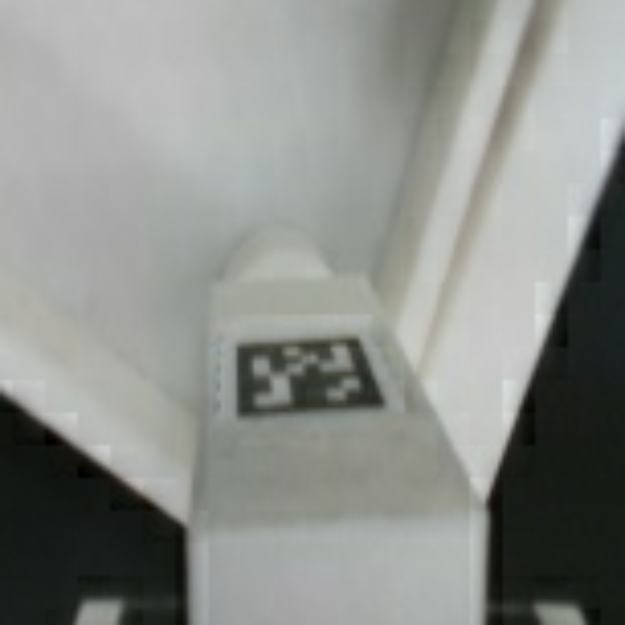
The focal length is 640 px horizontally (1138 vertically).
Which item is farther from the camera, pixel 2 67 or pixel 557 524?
pixel 557 524

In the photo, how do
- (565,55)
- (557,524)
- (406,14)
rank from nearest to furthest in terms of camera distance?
(565,55)
(406,14)
(557,524)

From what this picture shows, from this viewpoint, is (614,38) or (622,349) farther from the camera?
(622,349)

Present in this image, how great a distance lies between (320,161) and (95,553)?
0.082 m

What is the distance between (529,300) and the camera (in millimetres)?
145

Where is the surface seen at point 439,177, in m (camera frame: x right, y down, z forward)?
(0.027, -0.016, 0.142)

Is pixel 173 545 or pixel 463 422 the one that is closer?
pixel 463 422

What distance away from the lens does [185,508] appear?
0.141 m

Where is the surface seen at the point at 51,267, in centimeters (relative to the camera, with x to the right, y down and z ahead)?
(-6.5, -0.6, 15.7)

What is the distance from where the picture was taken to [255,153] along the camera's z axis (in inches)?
6.33

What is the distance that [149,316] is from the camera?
0.162m

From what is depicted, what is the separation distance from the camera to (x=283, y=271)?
0.150 m

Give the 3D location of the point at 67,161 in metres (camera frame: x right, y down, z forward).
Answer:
(-0.060, -0.021, 0.155)

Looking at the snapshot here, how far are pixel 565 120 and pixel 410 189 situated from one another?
0.115 ft

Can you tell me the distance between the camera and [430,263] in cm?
14.2

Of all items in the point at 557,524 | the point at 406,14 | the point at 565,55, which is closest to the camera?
the point at 565,55

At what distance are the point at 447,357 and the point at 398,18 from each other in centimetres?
5.1

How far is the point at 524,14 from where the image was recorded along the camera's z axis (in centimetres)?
13.9

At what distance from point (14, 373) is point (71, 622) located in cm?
5.0

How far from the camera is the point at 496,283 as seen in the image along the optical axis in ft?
0.472

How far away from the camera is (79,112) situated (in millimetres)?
154

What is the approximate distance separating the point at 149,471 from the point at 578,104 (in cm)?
10.3

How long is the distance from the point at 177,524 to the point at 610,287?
0.120 metres
